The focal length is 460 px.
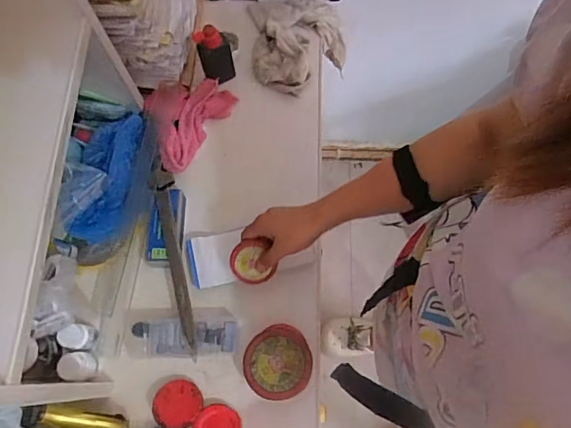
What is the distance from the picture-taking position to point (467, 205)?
47.1 cm

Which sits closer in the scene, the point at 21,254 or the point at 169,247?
the point at 21,254

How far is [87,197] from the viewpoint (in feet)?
2.042

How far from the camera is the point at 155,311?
65.6 cm

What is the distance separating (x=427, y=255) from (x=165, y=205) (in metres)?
0.387

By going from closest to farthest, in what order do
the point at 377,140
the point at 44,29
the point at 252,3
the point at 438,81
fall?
the point at 44,29, the point at 252,3, the point at 438,81, the point at 377,140

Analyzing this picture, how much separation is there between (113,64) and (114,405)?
45.2 cm

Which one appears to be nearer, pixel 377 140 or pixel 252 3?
pixel 252 3

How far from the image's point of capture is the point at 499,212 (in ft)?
0.923

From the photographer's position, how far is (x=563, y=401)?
0.231 meters

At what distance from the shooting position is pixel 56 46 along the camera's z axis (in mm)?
528

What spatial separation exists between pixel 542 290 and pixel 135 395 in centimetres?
53.8

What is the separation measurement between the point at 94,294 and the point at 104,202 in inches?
5.24

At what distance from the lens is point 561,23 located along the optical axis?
300 millimetres

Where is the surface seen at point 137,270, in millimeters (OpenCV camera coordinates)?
(-214, 82, 669)

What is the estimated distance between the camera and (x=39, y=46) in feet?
1.705

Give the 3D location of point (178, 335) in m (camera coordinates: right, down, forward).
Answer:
(-0.144, 0.162, 0.620)

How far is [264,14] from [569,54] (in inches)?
23.79

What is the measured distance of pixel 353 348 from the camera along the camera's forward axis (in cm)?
127.1

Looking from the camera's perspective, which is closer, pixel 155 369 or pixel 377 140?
pixel 155 369

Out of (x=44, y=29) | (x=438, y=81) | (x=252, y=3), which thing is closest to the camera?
(x=44, y=29)

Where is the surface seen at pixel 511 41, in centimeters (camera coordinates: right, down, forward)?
(49.0, -37.5, 100.6)

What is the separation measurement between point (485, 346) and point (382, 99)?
955 mm
